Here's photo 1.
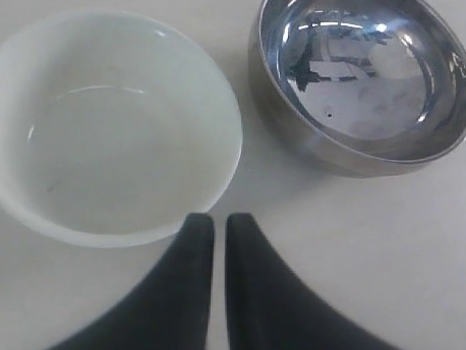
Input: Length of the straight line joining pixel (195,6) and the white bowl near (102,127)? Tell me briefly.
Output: ~12.5 cm
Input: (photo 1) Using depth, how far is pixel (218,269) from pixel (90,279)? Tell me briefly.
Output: Close to 16.4 cm.
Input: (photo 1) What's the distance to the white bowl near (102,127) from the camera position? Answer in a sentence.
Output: The depth is 28.0 cm.
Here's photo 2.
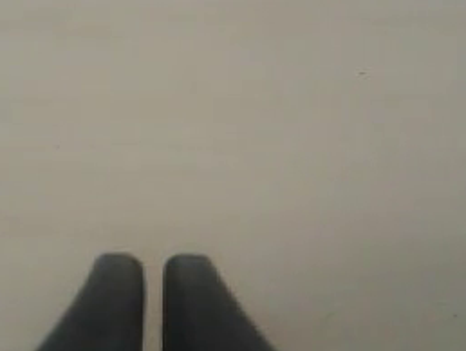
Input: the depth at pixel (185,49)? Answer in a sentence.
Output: It's roughly 56.5 cm from the lens.
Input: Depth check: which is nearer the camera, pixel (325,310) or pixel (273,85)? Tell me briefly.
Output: Looks like pixel (325,310).
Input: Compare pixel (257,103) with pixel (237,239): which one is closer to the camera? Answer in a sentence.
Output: I'd say pixel (237,239).
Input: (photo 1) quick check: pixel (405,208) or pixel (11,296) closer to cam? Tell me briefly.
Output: Should be pixel (11,296).
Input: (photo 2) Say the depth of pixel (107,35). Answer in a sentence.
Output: It's roughly 58.0 cm from the lens.
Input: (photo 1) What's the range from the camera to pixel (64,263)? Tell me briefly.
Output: About 25.6 cm from the camera.
